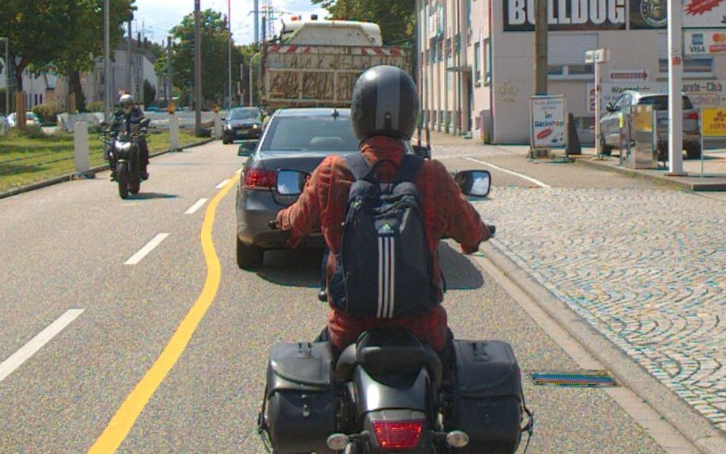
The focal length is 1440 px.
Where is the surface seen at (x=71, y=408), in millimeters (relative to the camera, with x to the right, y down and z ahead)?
(-1492, 881, 7460)

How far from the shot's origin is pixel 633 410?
7.42 metres

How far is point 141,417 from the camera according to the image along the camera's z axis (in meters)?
7.25

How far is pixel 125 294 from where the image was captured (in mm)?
11773

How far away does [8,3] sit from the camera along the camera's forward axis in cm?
7037

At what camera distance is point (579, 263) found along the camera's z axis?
13.7 metres

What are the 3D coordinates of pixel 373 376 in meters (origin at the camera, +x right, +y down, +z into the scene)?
(0.03, 0.46, 4.72)

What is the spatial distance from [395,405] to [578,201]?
17.2 meters

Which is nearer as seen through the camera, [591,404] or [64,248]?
[591,404]

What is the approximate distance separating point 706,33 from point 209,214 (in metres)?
10.5

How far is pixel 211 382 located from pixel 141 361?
2.44 ft

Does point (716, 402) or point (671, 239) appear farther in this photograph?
point (671, 239)

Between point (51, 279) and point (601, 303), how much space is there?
5068mm

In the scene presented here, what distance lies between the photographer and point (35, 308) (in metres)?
11.2

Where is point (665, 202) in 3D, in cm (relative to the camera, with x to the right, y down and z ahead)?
(435, -34, 2067)

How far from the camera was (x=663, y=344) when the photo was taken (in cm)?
914

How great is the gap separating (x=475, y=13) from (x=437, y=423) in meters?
51.0

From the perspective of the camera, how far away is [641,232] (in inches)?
645

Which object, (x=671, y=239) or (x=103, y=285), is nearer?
(x=103, y=285)

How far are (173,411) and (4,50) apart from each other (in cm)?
6823

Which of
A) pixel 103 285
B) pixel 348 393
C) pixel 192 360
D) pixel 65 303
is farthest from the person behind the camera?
pixel 103 285

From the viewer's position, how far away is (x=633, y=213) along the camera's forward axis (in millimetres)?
18562

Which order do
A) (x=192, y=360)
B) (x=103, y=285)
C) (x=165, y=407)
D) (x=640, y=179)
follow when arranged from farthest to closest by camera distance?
(x=640, y=179), (x=103, y=285), (x=192, y=360), (x=165, y=407)
